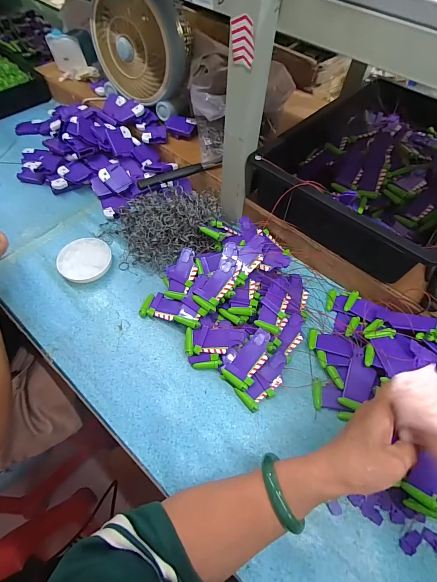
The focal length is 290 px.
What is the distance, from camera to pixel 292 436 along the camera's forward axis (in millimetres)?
402

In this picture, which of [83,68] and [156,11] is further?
[83,68]

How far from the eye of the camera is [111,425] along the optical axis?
0.397m

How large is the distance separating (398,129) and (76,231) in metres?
0.681

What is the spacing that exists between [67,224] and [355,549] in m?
0.685

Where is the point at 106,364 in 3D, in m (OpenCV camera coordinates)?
(-0.169, 0.112, 0.441)

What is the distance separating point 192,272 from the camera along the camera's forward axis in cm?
48.9

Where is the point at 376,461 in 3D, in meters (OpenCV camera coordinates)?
(0.146, 0.157, 0.269)

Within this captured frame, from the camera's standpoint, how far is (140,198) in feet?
1.768

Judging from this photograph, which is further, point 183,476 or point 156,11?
point 156,11

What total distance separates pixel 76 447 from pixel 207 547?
2.762 ft

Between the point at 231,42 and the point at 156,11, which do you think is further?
the point at 156,11

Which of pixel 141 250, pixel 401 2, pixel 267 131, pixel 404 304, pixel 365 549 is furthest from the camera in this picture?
pixel 267 131

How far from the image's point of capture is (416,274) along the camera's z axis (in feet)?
1.596

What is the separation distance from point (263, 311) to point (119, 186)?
39.8cm

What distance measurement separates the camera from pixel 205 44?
623mm

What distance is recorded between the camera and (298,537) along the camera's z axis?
34.5cm

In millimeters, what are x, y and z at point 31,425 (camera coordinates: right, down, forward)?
(-335, 242, 523)

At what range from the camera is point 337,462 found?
11.00 inches

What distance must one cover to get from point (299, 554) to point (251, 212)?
1.674ft

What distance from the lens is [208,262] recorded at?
0.493m

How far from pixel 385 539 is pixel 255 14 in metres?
0.621

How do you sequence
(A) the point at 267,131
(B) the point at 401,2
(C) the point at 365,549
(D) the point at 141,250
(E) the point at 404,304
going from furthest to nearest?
(A) the point at 267,131
(D) the point at 141,250
(E) the point at 404,304
(C) the point at 365,549
(B) the point at 401,2
